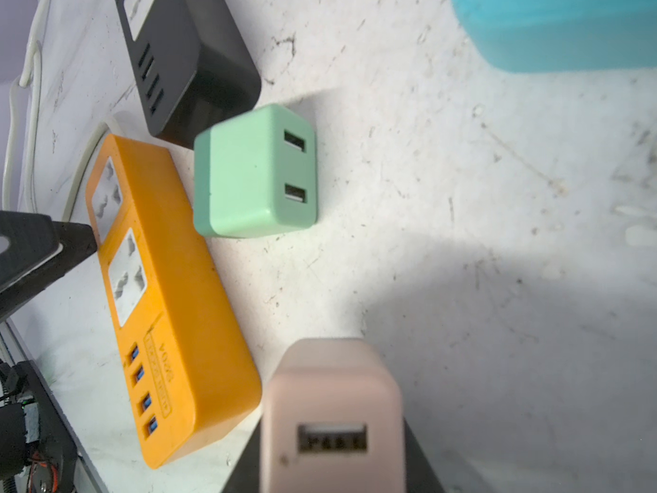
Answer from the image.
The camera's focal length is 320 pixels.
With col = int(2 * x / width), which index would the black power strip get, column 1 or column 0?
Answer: column 0
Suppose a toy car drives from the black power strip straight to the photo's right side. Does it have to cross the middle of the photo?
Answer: yes
